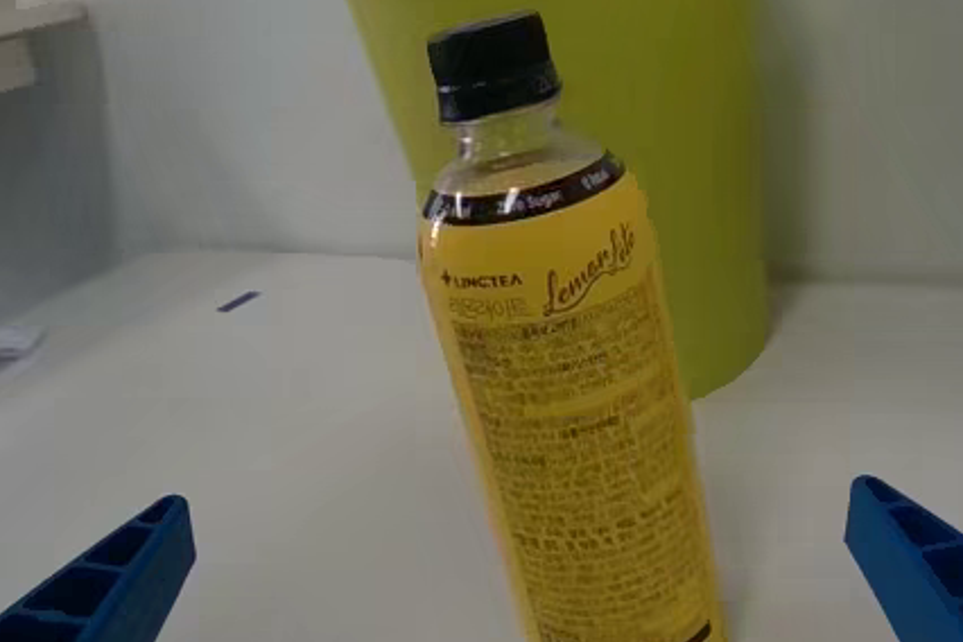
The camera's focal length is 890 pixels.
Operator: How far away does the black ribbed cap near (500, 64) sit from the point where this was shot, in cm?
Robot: Approximately 21.2 cm.
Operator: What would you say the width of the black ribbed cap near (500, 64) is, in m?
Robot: Approximately 0.029 m.
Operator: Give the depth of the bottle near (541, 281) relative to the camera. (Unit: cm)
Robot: It's roughly 21.1 cm from the lens.
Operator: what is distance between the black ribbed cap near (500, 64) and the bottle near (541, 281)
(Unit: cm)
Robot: It's about 5.3 cm.
